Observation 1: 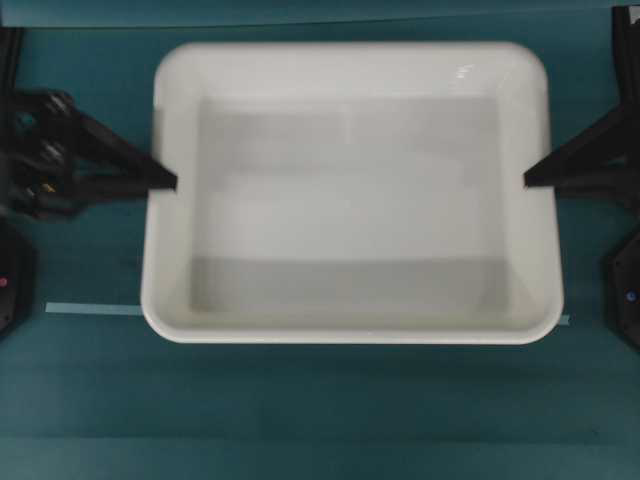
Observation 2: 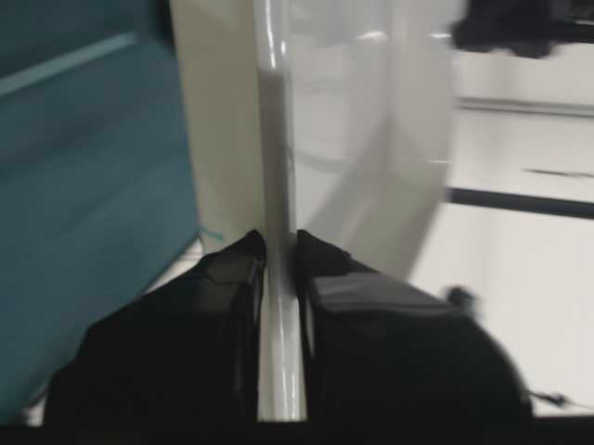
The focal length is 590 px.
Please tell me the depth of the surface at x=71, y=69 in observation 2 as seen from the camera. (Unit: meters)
0.576
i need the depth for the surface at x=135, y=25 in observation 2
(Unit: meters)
0.666
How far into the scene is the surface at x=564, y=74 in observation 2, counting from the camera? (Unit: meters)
1.344
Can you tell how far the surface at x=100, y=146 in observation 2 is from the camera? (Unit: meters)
0.632
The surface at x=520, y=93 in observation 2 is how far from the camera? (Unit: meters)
1.389
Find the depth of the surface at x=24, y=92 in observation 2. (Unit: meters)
0.525
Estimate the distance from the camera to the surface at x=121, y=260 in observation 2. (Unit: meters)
0.690
